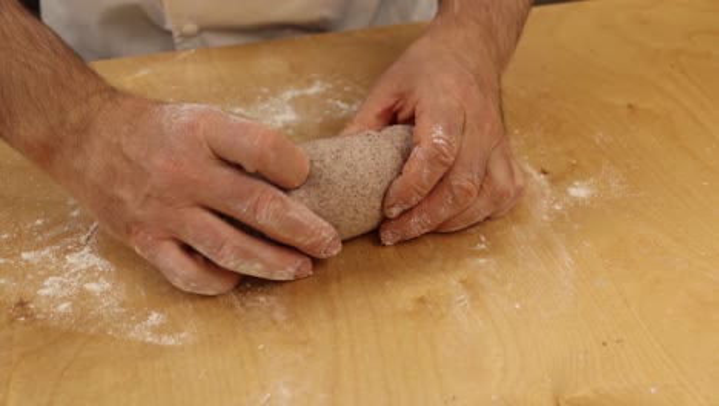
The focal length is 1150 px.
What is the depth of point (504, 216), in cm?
74.6
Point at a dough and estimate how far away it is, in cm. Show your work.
Pixel: (354, 177)
Opposite edges: (318, 214), (404, 126)
Size in the image = sqrt((404 - 318)^2 + (214 - 126)^2) = 123 px
Real size: about 7.5 cm
Distance from the camera = focal length * real size / size in the image = 1150 * 7.5 / 123 = 70.1 cm
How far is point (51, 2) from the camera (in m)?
0.900
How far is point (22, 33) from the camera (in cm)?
72.9
